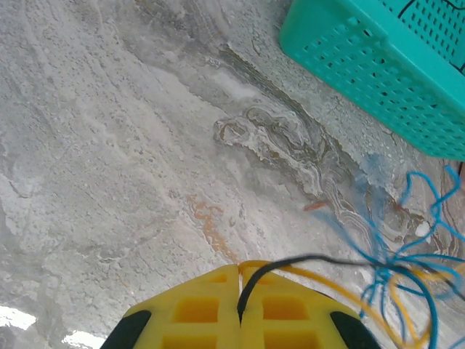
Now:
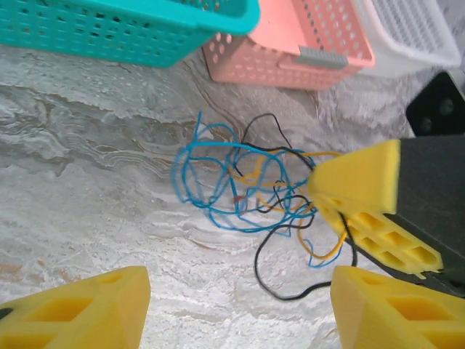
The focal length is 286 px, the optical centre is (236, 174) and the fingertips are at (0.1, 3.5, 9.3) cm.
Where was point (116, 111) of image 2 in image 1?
[369, 176]
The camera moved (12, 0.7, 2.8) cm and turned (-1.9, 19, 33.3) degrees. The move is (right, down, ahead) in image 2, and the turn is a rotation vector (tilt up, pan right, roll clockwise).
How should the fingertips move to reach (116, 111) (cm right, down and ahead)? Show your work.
In image 1: (369, 176)
Lens distortion: small
Corrected for the turn = (369, 176) rotated by (1.9, -19, -33.3) degrees = (250, 125)
Disparity in x = 250 − 116 = 134 px
Pixels from centre = 250 − 236 = 14 px
Depth = (focal length × move right − pixels from centre × move ahead) / disparity = (286 × 12 − 14 × 2.8) / 134 = (3432 − 39.2) / 134 = 3392.8 / 134 = 25.3 cm
Right of the camera = (x − centre x) × depth / focal length = (116 − 236) × 25.3 / 286 = -10.6 cm
Down from the camera = (y − centre y) × depth / focal length = (111 − 174) × 25.3 / 286 = -5.6 cm
Offset = (right, down, depth) − fingertips = (-10.6, -5.6, 25.3) − (0.1, 3.5, 9.3) = (-10.7, -9.1, 16.0) cm
Would closing now pinch that exact spot? no
